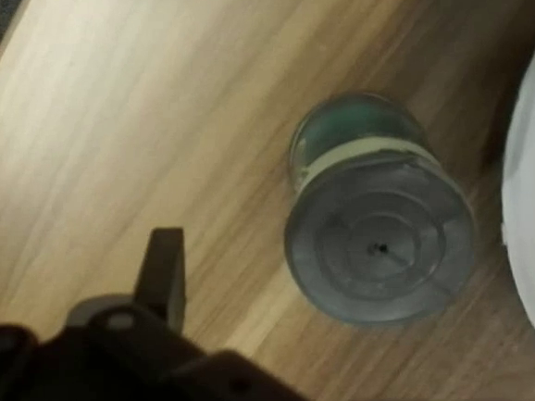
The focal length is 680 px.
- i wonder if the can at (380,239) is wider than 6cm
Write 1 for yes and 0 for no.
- 0
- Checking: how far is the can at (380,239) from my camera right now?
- 159mm.
